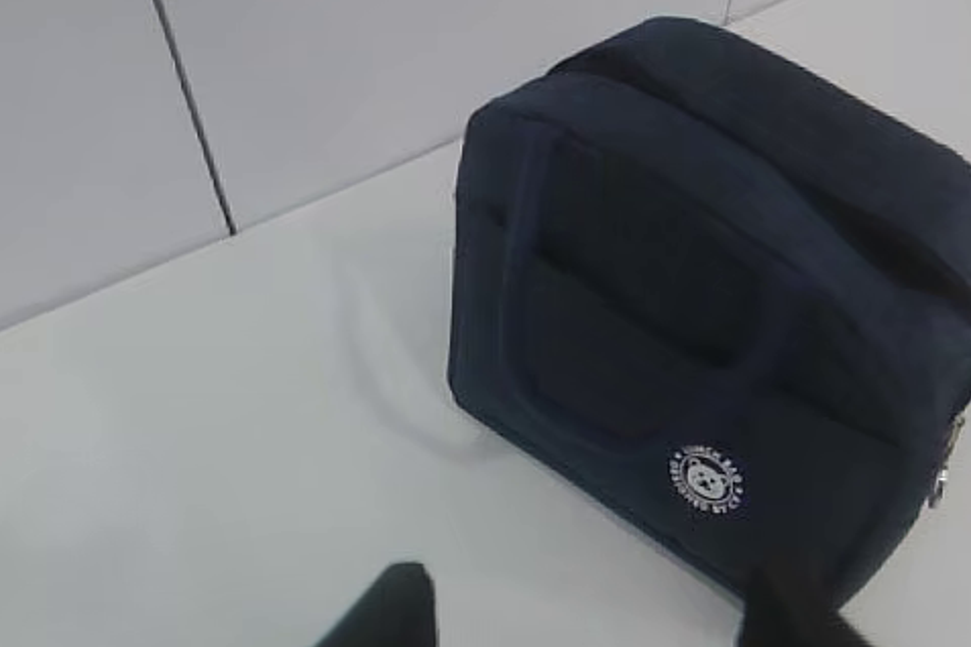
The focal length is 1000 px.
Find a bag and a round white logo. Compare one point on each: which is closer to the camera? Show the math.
Bag: pixel (733, 287), depth ~ 34.9 cm
Round white logo: pixel (705, 477), depth ~ 42.0 cm
Compare the depths: 34.9 < 42.0
Answer: bag
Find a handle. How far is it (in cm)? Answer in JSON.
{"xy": [727, 389], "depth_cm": 37.9}
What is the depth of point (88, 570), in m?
0.468
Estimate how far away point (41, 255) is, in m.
0.547
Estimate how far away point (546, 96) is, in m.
0.387
